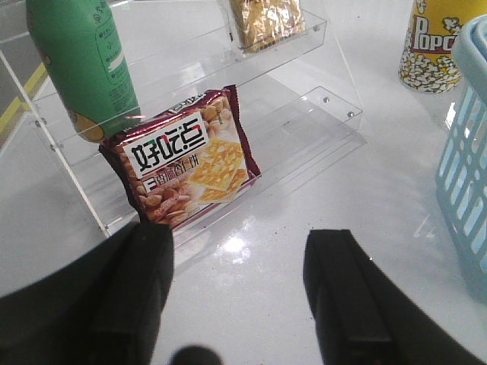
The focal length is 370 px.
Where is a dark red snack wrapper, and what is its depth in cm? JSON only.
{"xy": [183, 163], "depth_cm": 35.8}
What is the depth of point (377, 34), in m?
0.690
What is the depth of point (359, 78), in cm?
59.8
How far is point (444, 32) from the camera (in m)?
0.490
